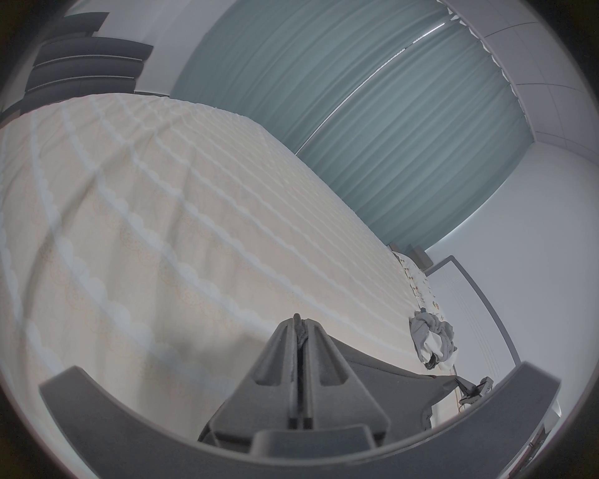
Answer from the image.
Would point <216, 318> be more than 30 centimeters from the camera in this shot?
No
Would point <357, 220> be more than 200 centimeters from the camera in this shot?
No
Would point <295, 193> be more than 30 centimeters from the camera in this shot?
Yes
Would point <250, 283> be more than 14 centimeters from the camera in this shot?
Yes
Would point <253, 183> be more than 80 centimeters from the camera in this shot?
No
Would point <437, 293> be more than 220 centimeters from the camera in this shot?
No
Measure the straight-line distance from point <437, 293> to point <216, 318>.
It's about 181.2 centimeters.
